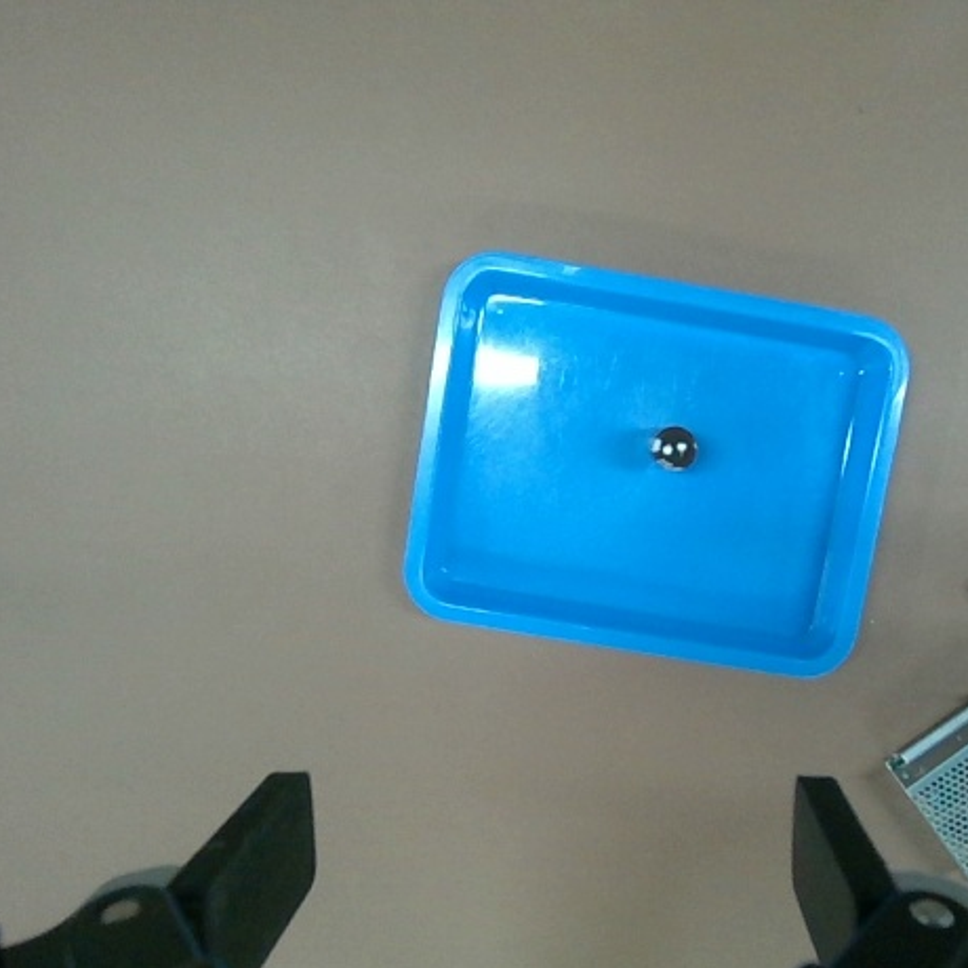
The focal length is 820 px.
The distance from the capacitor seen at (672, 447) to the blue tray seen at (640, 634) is 14.1 cm.
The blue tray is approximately 33.3 cm in width.
